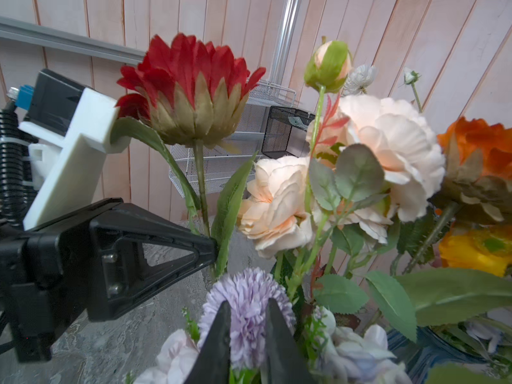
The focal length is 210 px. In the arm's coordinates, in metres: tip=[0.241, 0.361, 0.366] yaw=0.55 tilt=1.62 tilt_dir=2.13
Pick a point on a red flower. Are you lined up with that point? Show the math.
Red flower: at (187, 86)
Where the gripper would land, going straight down: (261, 313)
Error right in the picture ≈ -0.057 m
Error up in the picture ≈ 0.071 m
Picture right, in the arm's axes = (cos(yaw), sin(yaw)) = (cos(0.55), sin(0.55)) = (0.853, 0.523)
Picture up, in the arm's axes = (-sin(yaw), cos(yaw)) = (-0.523, 0.853)
Move = error right × picture right + error up × picture up = -0.057 × (0.853, 0.523) + 0.071 × (-0.523, 0.853) = (-0.086, 0.031) m
New position = tip + move = (0.241, 0.361) + (-0.086, 0.031) = (0.155, 0.392) m
Length of the move = √((-0.086)² + 0.031²) = 0.091 m
Lined up (within 0.02 m)? 0.091 ≥ 0.02, so no
